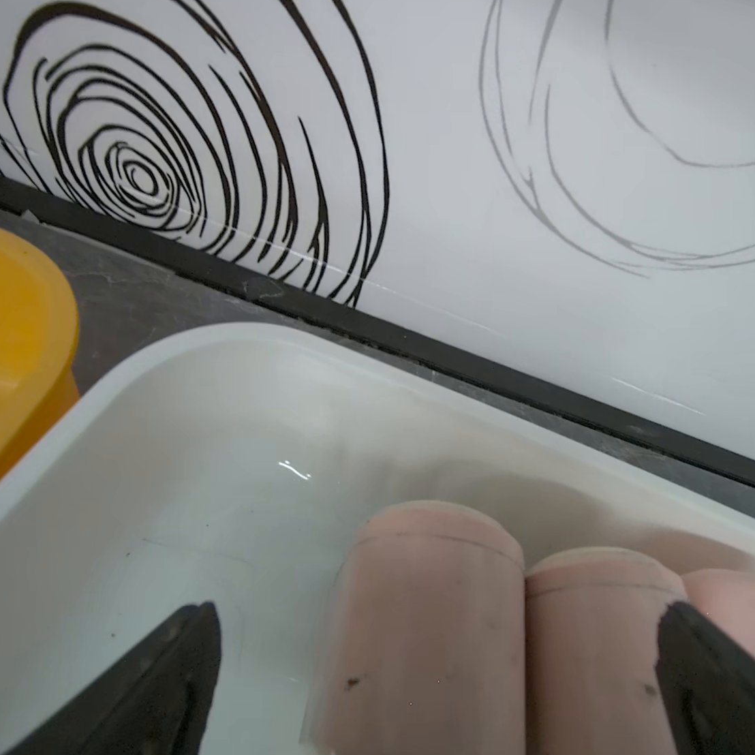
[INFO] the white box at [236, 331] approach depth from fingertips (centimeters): 9
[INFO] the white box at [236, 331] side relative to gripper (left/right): left
